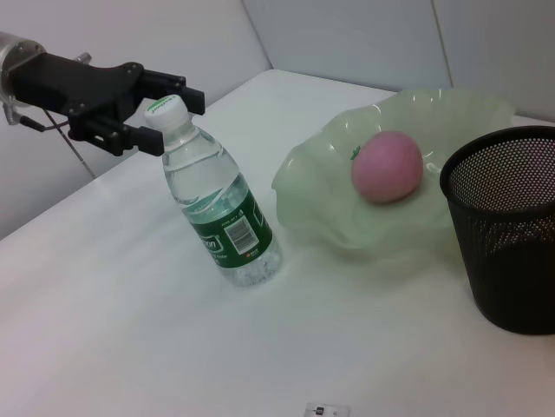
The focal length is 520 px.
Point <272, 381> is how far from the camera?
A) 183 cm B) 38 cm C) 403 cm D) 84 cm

B

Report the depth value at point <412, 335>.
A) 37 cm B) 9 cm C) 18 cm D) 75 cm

A

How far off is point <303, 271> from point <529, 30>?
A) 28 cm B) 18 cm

A

